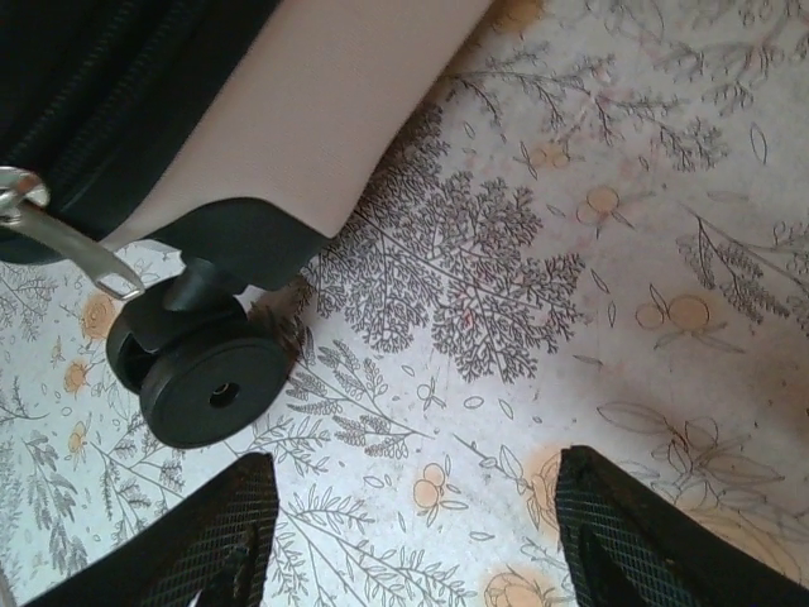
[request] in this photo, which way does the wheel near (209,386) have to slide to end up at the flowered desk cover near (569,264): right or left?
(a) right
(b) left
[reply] a
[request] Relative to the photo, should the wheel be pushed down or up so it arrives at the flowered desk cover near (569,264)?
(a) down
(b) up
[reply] b
